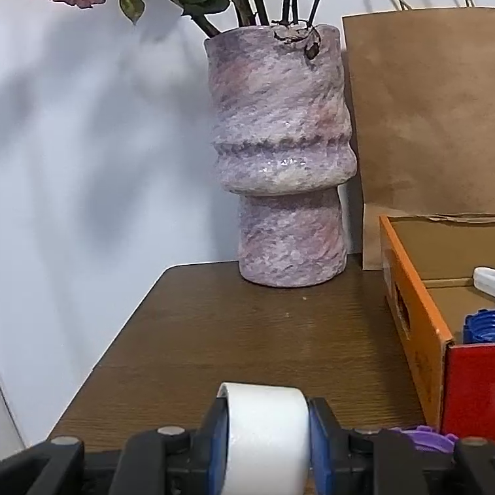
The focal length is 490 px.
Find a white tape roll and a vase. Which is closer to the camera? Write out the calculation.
White tape roll: at (267, 446), depth ~ 11.9 cm
Vase: at (274, 80), depth ~ 38.3 cm
Comparison: 11.9 < 38.3
Answer: white tape roll
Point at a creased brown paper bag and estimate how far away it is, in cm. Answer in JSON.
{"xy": [449, 86], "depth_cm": 42.9}
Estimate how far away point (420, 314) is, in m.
0.253
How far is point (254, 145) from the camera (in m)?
0.406
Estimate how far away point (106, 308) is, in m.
0.638
